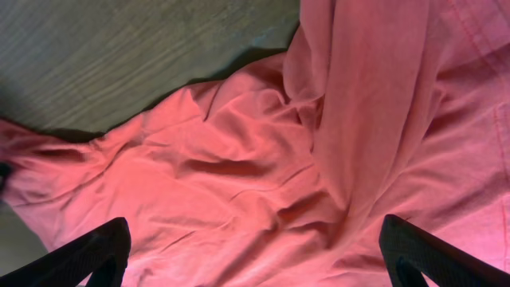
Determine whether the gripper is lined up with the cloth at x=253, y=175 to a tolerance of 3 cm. No.
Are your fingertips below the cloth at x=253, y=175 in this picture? Yes.
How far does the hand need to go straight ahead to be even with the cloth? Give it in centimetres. 15.3 cm.
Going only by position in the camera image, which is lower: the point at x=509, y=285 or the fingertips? The point at x=509, y=285.
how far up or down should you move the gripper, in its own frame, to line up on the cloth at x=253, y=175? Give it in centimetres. 6.9 cm down.
